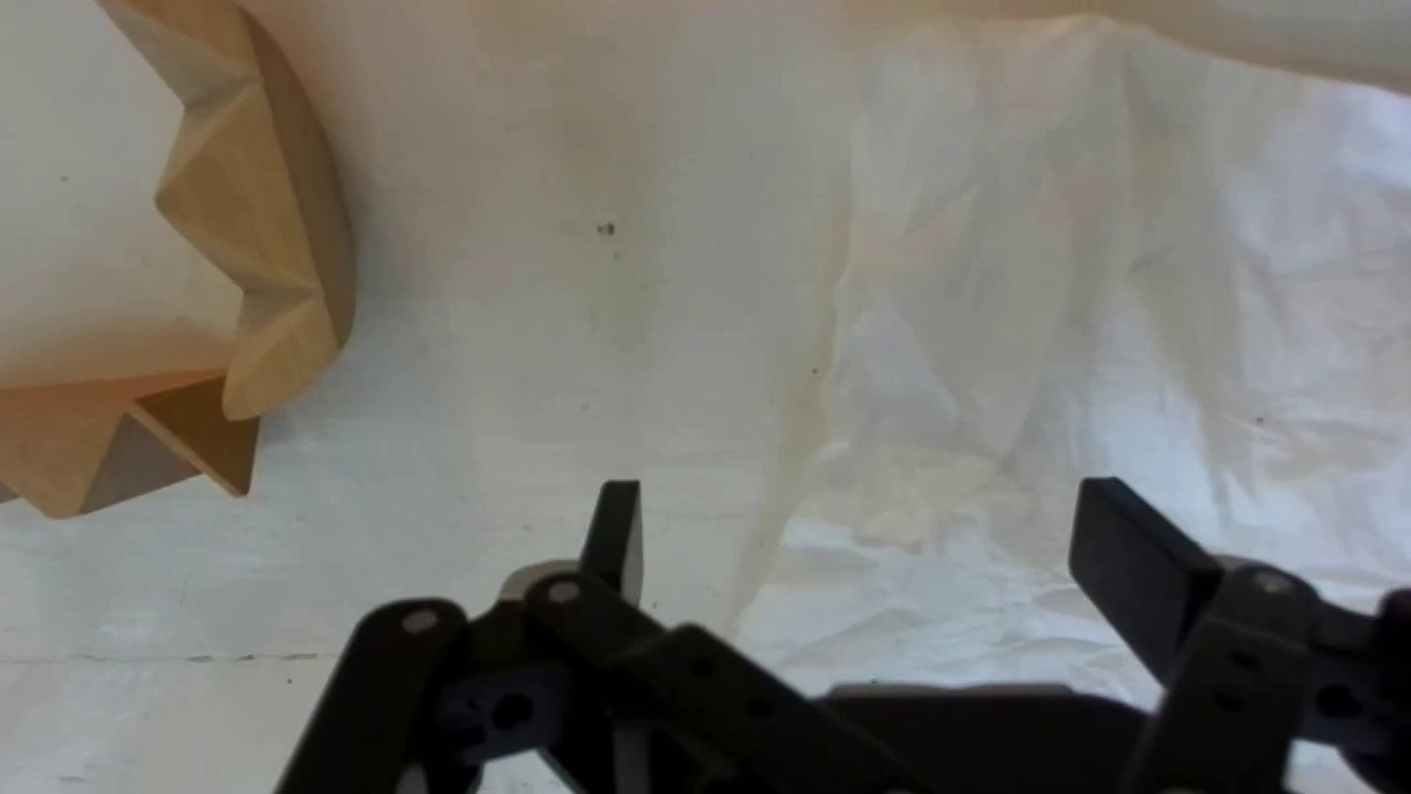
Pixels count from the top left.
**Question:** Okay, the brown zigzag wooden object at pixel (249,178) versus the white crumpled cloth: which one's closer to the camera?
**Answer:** The brown zigzag wooden object.

